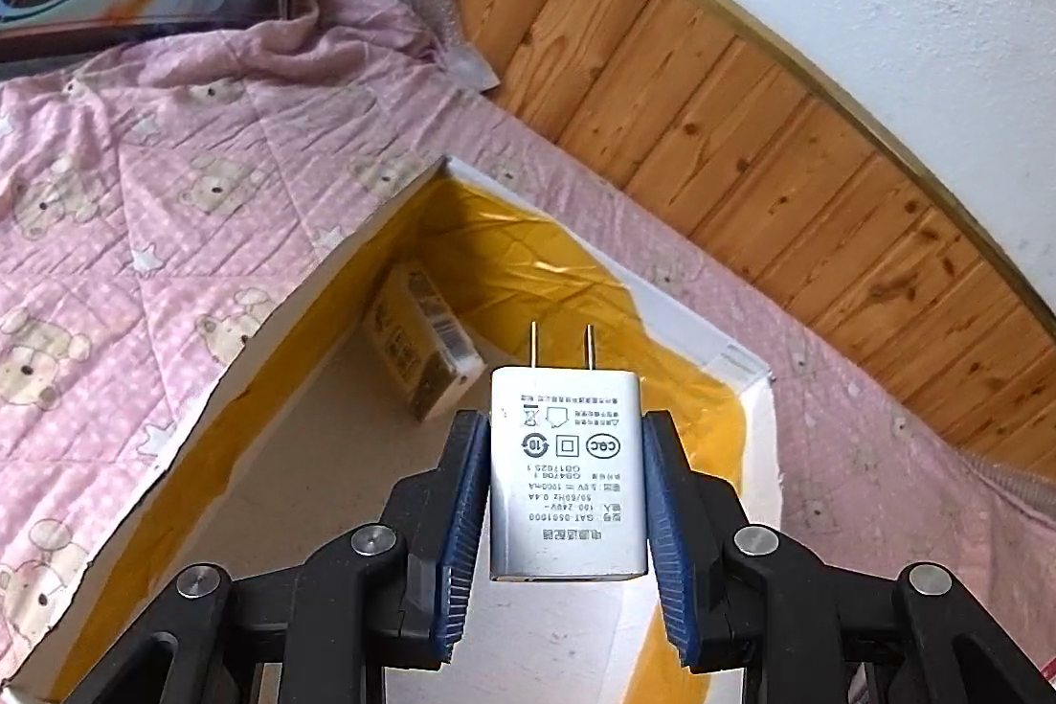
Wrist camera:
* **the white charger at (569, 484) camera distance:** 11 cm
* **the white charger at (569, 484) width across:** 3 cm
